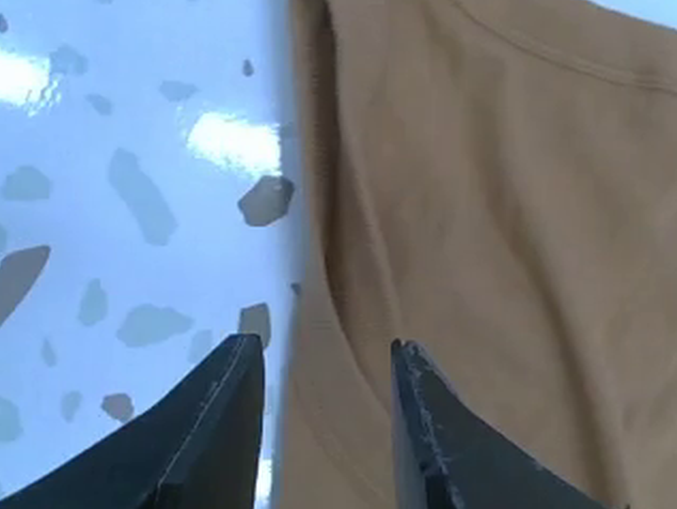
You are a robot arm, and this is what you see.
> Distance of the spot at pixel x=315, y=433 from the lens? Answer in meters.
0.280 m.
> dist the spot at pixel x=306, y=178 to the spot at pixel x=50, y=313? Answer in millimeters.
88 mm.
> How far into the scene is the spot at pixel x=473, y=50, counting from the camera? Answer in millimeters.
274 mm.
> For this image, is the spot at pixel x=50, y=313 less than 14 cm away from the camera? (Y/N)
N.
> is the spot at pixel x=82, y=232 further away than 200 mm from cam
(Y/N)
Y.
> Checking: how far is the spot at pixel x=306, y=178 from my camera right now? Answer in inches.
10.5 in.
